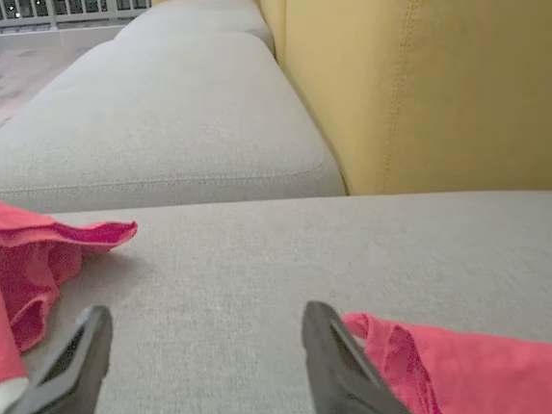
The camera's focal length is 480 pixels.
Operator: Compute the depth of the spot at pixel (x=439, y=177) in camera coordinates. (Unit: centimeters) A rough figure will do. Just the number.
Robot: 57
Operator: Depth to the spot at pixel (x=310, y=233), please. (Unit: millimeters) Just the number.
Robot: 382
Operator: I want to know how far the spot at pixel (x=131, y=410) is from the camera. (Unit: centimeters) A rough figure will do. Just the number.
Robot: 23
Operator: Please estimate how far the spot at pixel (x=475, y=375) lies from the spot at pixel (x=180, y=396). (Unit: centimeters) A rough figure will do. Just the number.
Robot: 14
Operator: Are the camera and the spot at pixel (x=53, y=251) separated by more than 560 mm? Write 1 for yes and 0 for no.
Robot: 0
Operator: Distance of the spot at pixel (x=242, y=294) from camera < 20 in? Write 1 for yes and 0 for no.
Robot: 1
